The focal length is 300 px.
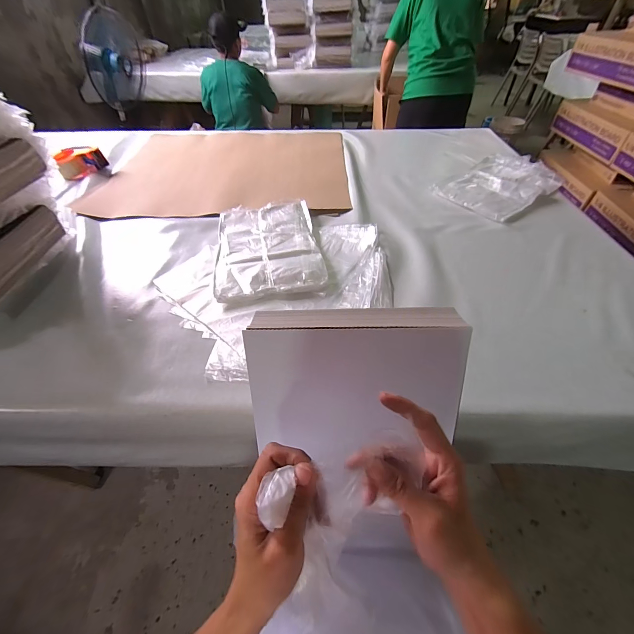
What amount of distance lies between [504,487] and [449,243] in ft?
2.98

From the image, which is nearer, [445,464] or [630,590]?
[445,464]

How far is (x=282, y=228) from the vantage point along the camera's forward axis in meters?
0.73

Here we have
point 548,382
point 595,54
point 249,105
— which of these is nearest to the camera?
point 548,382

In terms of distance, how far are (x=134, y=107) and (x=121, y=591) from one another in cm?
239.0

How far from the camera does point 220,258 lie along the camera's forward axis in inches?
26.23

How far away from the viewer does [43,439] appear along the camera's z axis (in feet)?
1.66

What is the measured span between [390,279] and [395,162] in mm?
649

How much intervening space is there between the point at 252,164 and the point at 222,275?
57.1 centimetres

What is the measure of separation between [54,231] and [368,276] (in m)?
0.68

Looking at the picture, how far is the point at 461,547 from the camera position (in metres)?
0.21

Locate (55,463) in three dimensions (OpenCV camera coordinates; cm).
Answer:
(-48.3, 27.1, 56.4)

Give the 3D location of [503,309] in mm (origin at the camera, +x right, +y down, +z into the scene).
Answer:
(354, -14, 575)

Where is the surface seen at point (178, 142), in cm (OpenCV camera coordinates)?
(-50.9, -64.6, 111.9)

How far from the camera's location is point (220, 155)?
1049 mm

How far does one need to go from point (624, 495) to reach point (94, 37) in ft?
9.77

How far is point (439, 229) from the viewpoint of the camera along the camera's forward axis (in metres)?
0.74

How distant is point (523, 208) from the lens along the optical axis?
2.564 ft

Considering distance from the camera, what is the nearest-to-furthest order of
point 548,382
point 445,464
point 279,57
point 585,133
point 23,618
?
1. point 445,464
2. point 548,382
3. point 23,618
4. point 585,133
5. point 279,57

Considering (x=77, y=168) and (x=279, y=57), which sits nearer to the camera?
(x=77, y=168)

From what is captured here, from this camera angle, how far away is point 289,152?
1058 mm

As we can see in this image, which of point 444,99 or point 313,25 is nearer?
point 444,99

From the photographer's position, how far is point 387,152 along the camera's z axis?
44.04 inches
